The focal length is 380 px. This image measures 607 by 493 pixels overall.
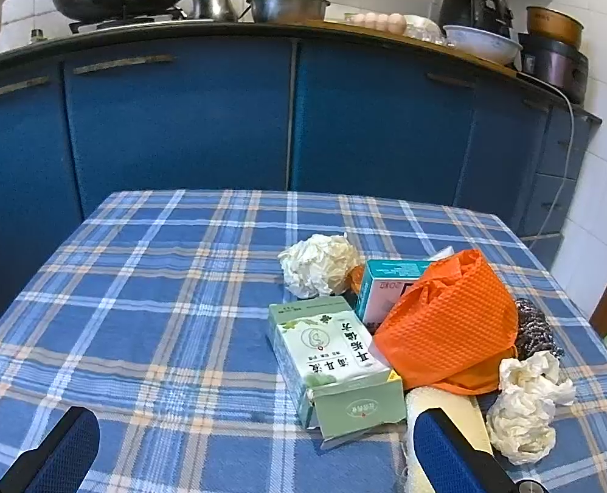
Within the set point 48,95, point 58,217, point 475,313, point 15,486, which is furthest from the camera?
point 58,217

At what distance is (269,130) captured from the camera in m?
0.637

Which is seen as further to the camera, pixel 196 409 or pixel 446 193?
pixel 446 193

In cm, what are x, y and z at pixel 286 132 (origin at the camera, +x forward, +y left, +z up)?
(65.1, 2.7, 20.4)

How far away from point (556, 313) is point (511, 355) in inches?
6.76

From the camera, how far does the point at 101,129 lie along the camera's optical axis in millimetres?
509

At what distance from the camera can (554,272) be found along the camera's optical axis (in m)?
1.357

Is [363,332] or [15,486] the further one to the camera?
[363,332]

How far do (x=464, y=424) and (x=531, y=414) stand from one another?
0.042 metres

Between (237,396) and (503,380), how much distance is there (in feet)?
0.520

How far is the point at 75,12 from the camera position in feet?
1.807

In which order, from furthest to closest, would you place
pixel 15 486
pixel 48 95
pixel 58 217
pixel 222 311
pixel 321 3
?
pixel 321 3 → pixel 58 217 → pixel 48 95 → pixel 222 311 → pixel 15 486

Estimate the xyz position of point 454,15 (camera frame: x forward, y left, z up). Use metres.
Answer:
(0.966, -0.496, 0.751)

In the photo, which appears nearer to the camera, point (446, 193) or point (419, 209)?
point (419, 209)

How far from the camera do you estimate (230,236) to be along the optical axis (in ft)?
1.258

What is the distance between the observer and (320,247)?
277mm

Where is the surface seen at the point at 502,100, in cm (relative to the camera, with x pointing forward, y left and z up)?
(82.3, -52.0, 39.3)

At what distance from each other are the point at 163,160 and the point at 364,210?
1.113 feet

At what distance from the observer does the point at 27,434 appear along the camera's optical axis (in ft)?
0.511

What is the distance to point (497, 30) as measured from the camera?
2.981ft

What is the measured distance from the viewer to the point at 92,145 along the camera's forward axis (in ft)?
1.683

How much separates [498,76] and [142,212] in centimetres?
86.3

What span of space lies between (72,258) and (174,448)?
249 millimetres
